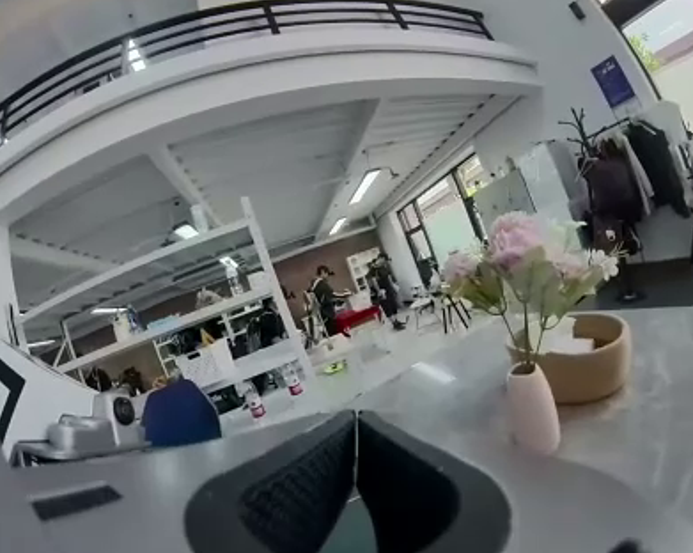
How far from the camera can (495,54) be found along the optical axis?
2.04 metres

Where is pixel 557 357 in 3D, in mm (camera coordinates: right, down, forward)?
(302, 116, 314)

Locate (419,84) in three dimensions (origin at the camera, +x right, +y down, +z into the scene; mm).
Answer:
(614, -1662, 1975)

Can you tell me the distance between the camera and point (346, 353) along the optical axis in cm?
233.6

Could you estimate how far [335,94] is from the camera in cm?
184.6

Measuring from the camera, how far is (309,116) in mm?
2402

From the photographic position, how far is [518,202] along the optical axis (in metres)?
2.87

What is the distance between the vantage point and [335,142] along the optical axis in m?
3.07

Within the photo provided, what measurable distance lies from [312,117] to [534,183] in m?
2.53

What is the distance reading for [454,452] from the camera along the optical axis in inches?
13.59

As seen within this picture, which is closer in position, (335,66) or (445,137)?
(335,66)

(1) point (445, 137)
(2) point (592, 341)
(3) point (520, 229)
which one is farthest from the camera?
(1) point (445, 137)

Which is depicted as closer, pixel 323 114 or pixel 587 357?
pixel 587 357

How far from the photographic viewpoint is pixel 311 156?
3.19m

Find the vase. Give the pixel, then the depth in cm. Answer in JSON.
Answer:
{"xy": [532, 408], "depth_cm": 25.4}

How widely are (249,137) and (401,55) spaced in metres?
1.58

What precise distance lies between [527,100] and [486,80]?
0.98m

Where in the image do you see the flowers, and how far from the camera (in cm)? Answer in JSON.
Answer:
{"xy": [529, 264], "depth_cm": 21.2}

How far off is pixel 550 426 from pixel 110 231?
163.28 inches
